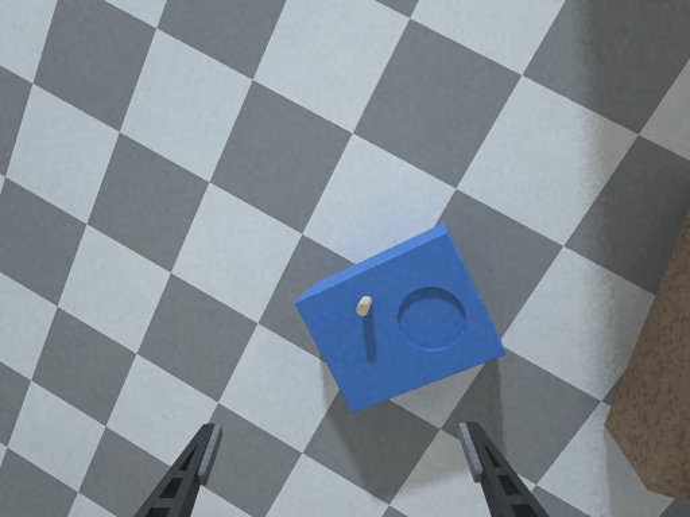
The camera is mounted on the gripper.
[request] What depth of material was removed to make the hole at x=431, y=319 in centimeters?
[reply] approx. 0.3 centimetres
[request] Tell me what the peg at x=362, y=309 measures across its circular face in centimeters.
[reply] approx. 0.5 centimetres
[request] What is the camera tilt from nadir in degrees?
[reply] approx. 16 deg
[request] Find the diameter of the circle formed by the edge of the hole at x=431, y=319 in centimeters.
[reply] approx. 3.0 centimetres
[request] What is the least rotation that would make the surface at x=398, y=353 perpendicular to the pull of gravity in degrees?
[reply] approx. 0 deg
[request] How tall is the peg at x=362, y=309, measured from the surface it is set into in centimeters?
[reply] approx. 1.3 centimetres
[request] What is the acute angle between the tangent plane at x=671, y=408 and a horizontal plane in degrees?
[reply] approx. 90 deg
